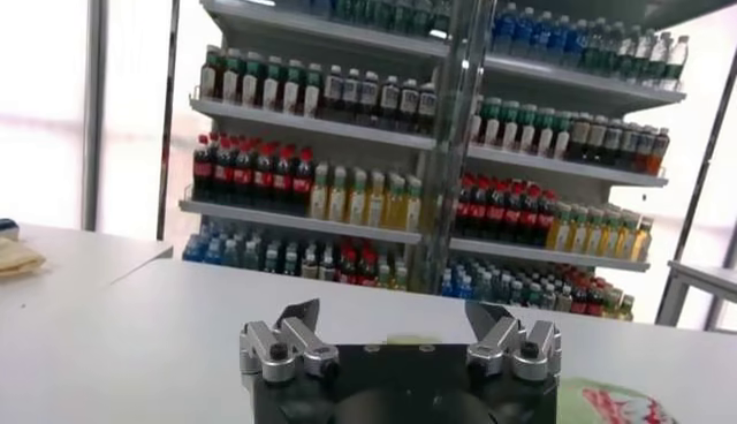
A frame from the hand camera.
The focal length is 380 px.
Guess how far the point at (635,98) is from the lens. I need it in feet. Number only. 5.1
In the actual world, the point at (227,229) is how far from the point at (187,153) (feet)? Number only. 1.7
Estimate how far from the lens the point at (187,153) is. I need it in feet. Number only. 6.0
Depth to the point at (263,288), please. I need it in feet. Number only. 1.9
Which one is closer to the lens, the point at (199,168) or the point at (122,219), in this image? point at (199,168)
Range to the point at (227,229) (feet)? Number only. 5.3
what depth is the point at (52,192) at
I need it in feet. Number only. 6.4
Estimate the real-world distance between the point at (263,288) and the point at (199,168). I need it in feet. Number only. 3.1
